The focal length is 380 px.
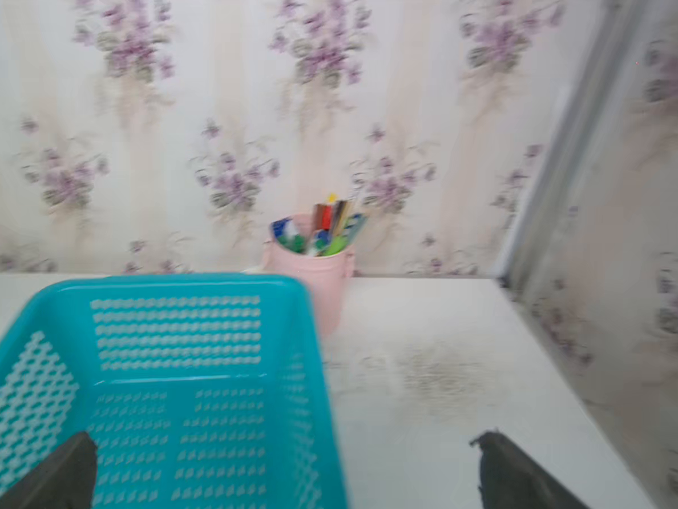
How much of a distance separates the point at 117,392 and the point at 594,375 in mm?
569

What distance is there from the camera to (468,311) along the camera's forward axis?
565 millimetres

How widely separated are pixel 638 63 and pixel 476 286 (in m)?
0.307

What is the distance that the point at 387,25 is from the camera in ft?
1.545

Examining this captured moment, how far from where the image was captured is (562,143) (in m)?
0.562

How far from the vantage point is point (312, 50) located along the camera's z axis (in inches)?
18.47

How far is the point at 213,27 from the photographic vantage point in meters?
0.432

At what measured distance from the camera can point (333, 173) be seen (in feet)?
1.827

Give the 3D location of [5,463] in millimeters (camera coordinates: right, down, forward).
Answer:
(-249, 145, 257)

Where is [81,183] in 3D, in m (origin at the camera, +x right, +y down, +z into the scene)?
(-0.361, -0.093, 0.484)

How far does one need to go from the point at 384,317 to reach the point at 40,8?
0.542m

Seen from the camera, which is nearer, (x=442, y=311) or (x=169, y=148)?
(x=169, y=148)

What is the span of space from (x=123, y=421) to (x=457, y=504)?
0.312m

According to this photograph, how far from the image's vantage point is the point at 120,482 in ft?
1.021

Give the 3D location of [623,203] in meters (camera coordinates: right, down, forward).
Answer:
(0.324, -0.057, 0.503)

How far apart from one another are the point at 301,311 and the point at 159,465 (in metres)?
0.179

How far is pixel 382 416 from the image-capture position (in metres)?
0.412

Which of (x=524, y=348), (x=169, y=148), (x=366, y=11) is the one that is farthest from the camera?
(x=524, y=348)

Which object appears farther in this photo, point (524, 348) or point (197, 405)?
point (524, 348)

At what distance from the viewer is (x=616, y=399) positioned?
0.516 m

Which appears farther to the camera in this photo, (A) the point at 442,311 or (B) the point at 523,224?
(B) the point at 523,224

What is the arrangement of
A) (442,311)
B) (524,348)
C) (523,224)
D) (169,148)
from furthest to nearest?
(523,224), (442,311), (524,348), (169,148)

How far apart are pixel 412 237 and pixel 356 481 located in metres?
0.365
